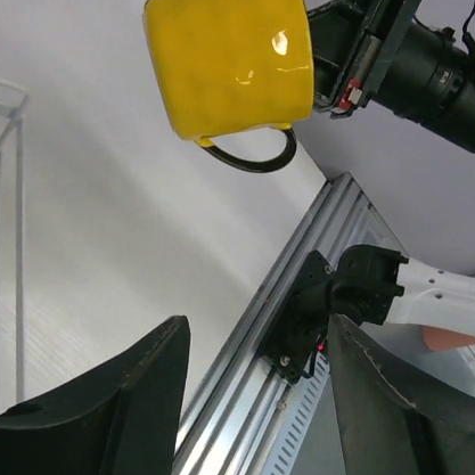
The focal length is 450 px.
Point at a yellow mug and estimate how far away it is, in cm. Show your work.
Location: (231, 55)
Edge pixels: (158, 83), (312, 83)
Size in pixels = 312 - 158 = 154 px
Actual size ≈ 8.4 cm
Distance from the camera = focal length × actual size / size in pixels = 450 × 8.4 / 154 = 24.5 cm
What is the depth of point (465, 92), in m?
0.293
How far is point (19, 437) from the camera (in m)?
0.047
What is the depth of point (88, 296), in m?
0.413
